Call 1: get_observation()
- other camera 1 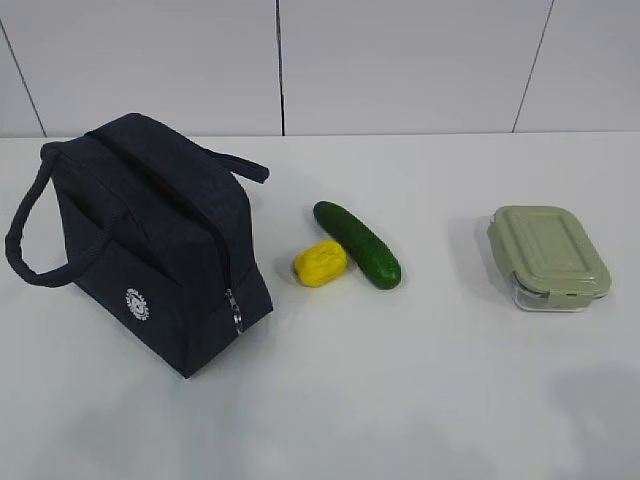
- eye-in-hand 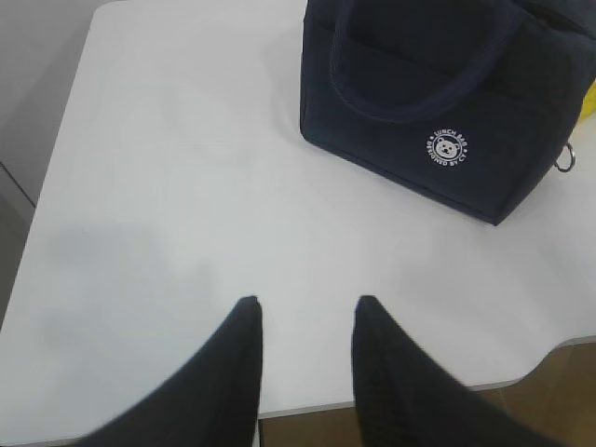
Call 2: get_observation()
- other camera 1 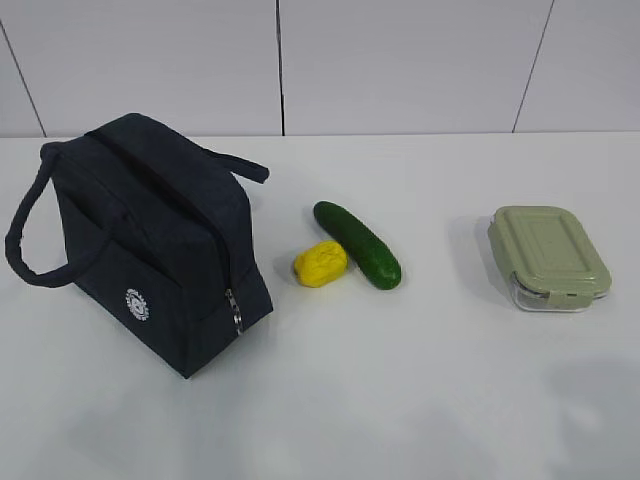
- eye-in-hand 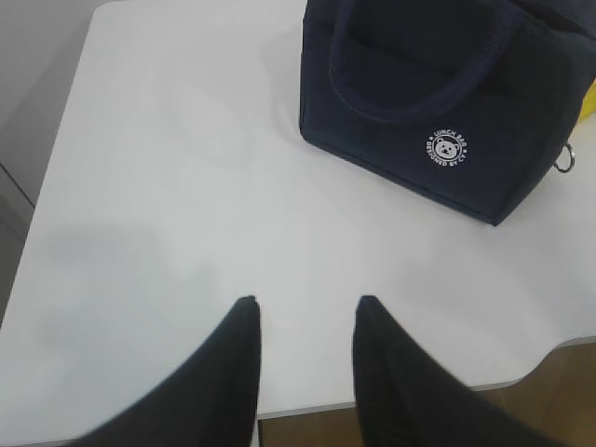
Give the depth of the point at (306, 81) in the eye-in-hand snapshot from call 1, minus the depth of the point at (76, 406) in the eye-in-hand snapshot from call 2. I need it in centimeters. 12.3 cm
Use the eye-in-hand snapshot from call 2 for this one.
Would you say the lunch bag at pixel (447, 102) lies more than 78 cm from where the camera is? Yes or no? No
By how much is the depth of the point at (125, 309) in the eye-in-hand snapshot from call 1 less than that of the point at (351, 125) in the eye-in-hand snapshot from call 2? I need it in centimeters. 7.2 cm
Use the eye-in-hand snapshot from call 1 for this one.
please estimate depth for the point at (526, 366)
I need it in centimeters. ~33.5 cm
